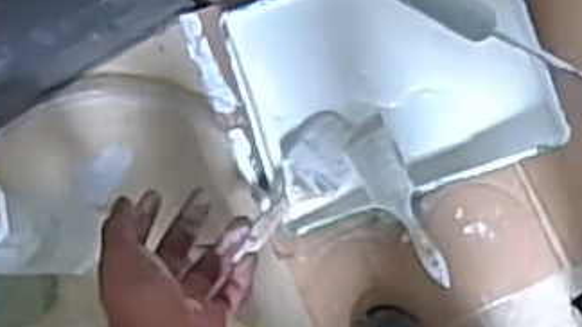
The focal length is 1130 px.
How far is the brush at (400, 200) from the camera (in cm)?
130.3
